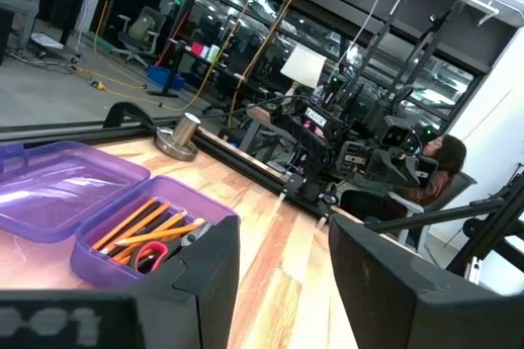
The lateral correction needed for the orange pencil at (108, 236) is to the left.
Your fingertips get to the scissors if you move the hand 0.117 m to the left, 0.137 m down and 0.196 m forward.
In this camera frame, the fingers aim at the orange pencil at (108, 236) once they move down.
